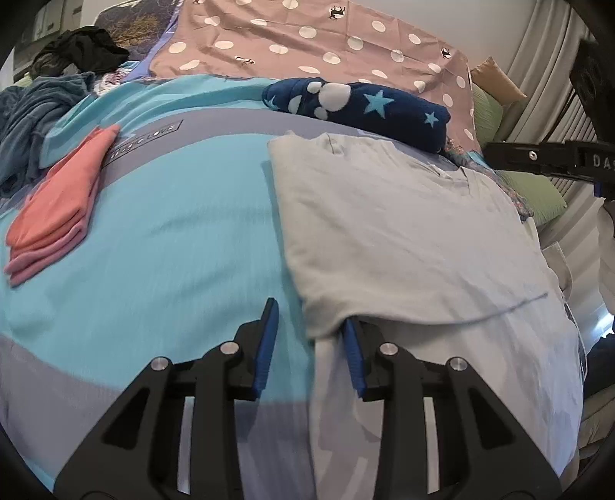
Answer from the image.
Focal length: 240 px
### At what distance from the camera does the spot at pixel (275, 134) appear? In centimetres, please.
Approximately 25.8 cm

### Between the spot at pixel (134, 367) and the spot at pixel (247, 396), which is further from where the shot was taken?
The spot at pixel (134, 367)

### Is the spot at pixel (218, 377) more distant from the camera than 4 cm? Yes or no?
Yes

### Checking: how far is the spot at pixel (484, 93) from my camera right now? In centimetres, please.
Approximately 86.6 cm

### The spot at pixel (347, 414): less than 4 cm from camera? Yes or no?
No

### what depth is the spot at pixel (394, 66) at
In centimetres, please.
Approximately 75.4 cm

